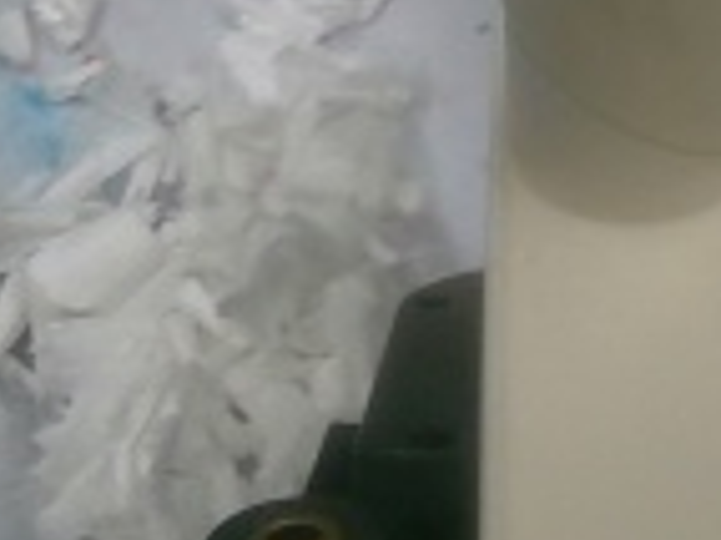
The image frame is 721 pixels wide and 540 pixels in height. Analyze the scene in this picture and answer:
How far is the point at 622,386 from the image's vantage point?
82mm

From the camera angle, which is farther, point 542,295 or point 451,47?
point 451,47

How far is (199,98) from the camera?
231 millimetres

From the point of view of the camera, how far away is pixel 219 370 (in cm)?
19.1

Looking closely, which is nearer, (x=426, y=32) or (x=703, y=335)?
(x=703, y=335)

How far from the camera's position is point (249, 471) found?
7.07 inches

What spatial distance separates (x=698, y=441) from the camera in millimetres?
78

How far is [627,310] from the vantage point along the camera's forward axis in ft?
0.283

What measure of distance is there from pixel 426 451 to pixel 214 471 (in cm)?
10.4

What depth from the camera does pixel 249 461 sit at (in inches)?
7.11

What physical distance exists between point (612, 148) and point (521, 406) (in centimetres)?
2.5

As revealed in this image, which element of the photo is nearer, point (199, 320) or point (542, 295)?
point (542, 295)

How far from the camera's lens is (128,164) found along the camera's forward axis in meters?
0.219

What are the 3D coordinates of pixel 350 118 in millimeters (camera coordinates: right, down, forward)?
(-1, -31, 229)

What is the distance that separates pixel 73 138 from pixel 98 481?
0.242 feet

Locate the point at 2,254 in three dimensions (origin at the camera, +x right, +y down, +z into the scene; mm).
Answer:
(-60, -2, 202)

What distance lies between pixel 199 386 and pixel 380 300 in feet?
0.113

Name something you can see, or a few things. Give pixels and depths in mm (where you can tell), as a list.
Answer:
- scraps (178, 285): 201 mm
- brush (647, 37)
